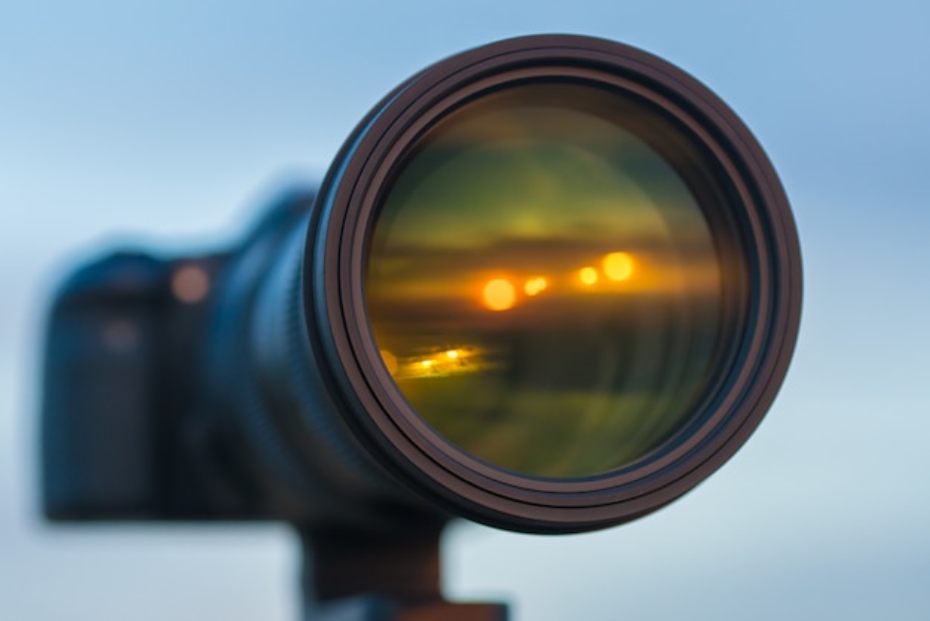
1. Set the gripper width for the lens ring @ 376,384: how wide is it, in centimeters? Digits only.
10.8
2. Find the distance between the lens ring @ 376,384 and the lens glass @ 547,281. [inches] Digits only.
3.5
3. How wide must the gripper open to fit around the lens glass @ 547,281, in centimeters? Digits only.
9.5
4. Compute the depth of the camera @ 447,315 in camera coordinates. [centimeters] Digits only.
56.1
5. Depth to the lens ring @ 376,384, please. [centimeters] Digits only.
50.1
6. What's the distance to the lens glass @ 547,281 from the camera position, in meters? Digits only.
0.577
